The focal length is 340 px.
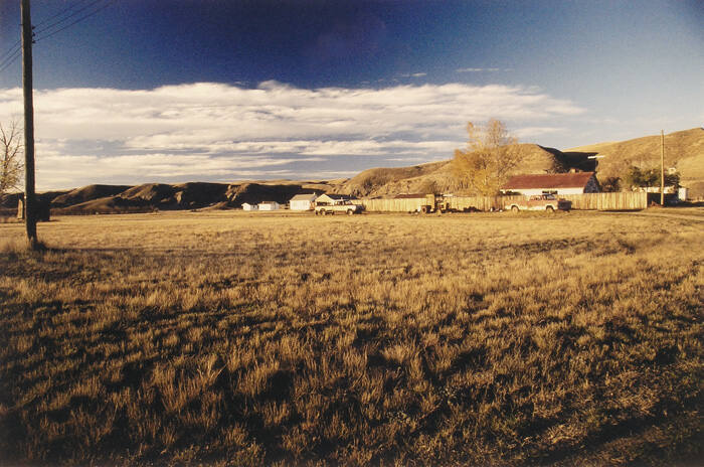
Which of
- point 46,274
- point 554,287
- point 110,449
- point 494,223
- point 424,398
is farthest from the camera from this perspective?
point 494,223

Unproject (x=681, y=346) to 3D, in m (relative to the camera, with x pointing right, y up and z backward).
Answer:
(4.56, -1.57, -4.71)

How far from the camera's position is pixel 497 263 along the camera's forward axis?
11.8 meters

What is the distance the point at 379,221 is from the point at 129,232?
25.6m

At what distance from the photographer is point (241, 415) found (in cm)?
335

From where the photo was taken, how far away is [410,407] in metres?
3.50

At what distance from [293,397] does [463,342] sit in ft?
8.45

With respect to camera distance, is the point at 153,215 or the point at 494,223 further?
the point at 153,215

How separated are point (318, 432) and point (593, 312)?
554 cm

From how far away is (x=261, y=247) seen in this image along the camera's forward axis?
1795 cm

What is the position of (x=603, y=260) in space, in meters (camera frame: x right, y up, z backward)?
(8.54, -0.90, -11.55)

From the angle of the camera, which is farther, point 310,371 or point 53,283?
point 53,283

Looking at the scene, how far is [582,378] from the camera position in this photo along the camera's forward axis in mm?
3939

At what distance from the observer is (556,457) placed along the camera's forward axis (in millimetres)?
2803

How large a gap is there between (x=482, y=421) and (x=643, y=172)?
77504mm

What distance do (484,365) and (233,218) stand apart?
57.5m

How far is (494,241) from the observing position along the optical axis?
19.0m

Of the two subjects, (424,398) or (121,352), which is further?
(121,352)

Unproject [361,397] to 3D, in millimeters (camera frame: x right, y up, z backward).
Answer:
(100, -1710, -3566)

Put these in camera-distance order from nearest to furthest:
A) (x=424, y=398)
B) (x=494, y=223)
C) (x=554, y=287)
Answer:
(x=424, y=398) → (x=554, y=287) → (x=494, y=223)

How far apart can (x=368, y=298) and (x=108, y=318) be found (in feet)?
16.0

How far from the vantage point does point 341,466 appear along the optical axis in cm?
269

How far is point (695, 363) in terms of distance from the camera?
14.1ft
